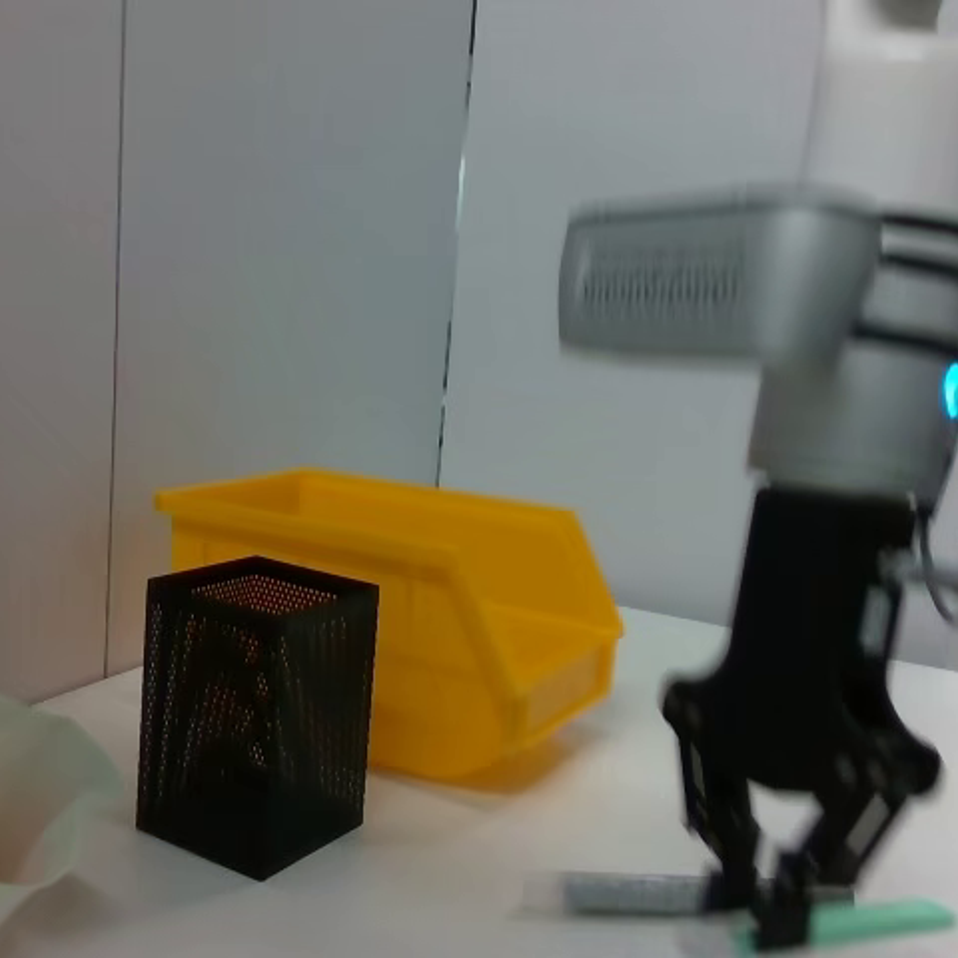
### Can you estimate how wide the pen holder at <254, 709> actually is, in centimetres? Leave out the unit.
9.7

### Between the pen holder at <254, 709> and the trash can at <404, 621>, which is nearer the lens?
pen holder

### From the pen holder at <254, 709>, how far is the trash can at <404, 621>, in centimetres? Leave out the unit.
12.0

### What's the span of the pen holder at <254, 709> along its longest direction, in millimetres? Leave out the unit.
139

